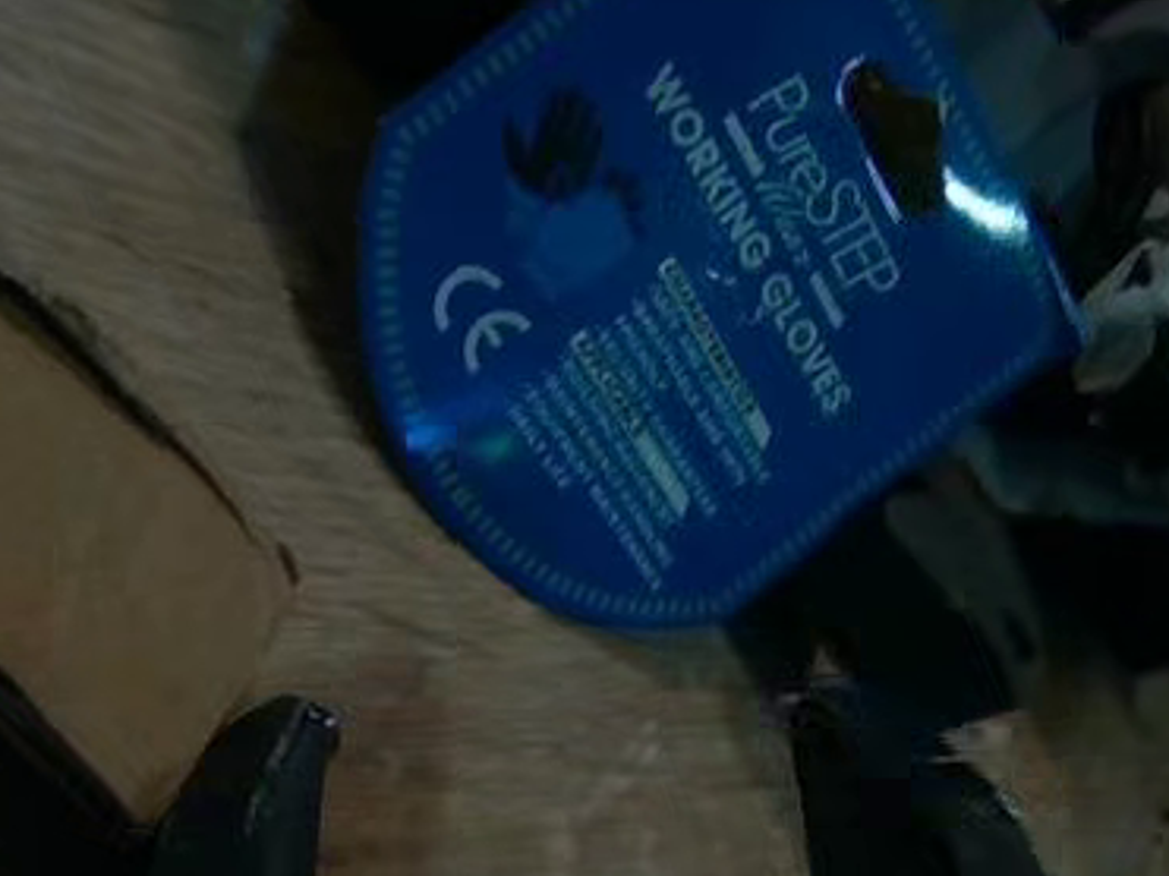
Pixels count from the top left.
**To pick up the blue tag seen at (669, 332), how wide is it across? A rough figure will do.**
about 7 centimeters

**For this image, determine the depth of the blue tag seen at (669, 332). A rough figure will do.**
about 13 centimeters

